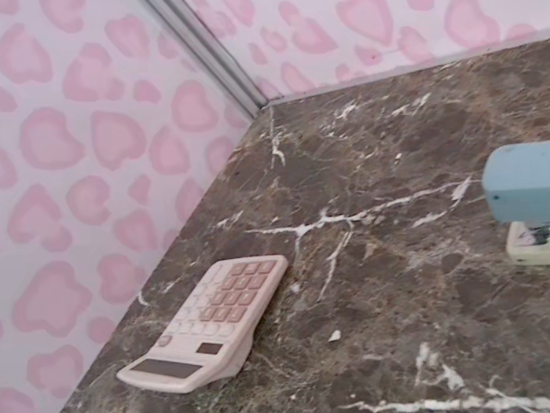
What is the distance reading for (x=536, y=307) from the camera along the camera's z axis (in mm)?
284

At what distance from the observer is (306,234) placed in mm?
508

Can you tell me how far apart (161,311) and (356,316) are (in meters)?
0.297

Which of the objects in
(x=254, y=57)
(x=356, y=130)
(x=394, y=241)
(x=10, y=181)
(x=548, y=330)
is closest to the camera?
(x=548, y=330)

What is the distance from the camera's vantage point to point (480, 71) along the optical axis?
1.535ft

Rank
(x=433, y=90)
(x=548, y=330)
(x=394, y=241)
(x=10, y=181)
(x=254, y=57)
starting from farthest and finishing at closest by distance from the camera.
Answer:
1. (x=254, y=57)
2. (x=10, y=181)
3. (x=433, y=90)
4. (x=394, y=241)
5. (x=548, y=330)

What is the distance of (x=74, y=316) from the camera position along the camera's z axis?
73.9cm

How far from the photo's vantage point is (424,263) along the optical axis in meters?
0.371

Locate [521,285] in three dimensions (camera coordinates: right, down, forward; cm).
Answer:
(15.2, 4.5, 30.0)

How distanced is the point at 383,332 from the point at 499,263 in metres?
0.092

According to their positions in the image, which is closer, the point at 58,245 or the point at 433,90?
the point at 433,90

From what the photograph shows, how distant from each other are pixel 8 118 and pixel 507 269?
0.615 meters

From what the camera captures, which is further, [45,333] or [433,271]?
[45,333]

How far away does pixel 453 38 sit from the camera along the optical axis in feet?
1.771

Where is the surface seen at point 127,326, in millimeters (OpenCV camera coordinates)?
(-165, 135, 657)

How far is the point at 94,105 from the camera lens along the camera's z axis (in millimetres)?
757

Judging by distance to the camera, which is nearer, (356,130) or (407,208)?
(407,208)

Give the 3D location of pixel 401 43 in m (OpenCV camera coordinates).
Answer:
(0.147, -0.170, 0.591)

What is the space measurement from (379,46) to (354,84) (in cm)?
5.6

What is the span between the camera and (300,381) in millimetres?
390

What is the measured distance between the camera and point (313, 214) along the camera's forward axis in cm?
52.0

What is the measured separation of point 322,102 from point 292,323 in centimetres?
31.1

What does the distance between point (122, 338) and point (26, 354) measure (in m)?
0.146
